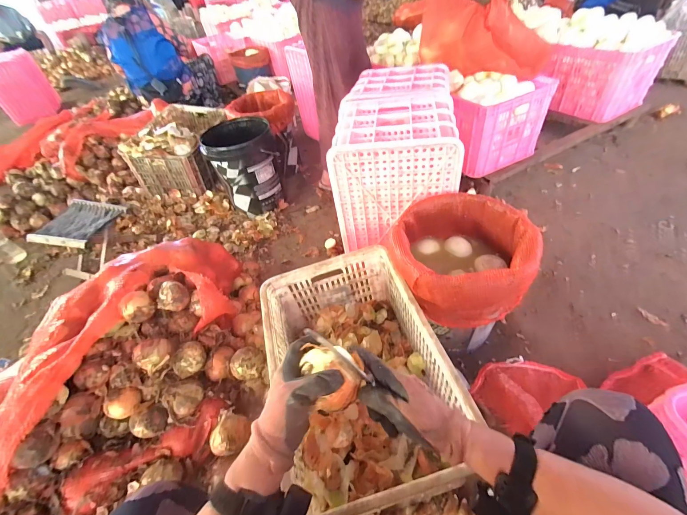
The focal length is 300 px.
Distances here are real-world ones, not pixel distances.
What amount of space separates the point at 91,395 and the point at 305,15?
1.27m

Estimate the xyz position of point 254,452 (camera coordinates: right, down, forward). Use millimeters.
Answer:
(-100, 220, 342)

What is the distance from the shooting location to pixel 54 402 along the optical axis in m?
0.64

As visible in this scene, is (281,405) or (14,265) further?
(14,265)

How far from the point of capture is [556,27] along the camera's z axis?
1520mm

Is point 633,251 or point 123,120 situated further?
point 123,120

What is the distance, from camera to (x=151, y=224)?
1.47 metres

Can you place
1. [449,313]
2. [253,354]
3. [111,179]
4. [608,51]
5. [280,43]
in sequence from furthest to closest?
1. [280,43]
2. [111,179]
3. [608,51]
4. [253,354]
5. [449,313]

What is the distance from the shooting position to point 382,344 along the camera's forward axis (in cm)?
83.3

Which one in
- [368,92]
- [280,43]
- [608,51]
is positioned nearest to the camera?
[368,92]

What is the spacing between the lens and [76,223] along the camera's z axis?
45.97 inches

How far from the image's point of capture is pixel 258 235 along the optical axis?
1.33m

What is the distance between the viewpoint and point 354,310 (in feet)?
3.16

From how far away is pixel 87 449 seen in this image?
672 mm

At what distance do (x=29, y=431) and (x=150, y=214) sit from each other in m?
1.09

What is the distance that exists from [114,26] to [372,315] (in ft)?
6.79

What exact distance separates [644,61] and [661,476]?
1.79 m

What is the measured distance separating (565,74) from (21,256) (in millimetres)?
2707

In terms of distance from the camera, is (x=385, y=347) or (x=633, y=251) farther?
(x=633, y=251)

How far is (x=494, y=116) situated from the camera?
3.609 ft

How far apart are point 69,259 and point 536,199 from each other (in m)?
2.12

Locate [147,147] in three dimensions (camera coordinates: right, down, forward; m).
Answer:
(-0.863, -0.487, 1.337)

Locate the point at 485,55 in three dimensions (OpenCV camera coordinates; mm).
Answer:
(516, -737, 1105)
